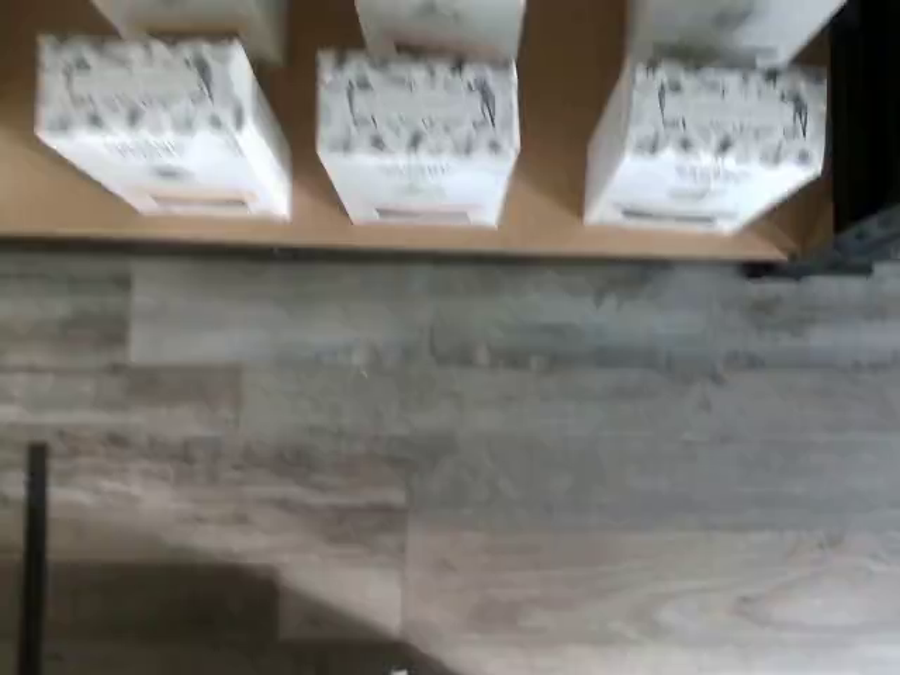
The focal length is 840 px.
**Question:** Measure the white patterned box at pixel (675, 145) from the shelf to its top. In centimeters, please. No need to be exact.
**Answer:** Its top is 19 centimeters up.

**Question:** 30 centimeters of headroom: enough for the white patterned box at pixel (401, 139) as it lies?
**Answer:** yes

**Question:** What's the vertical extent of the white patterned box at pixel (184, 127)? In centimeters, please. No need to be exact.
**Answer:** Its top is 19 centimeters up.

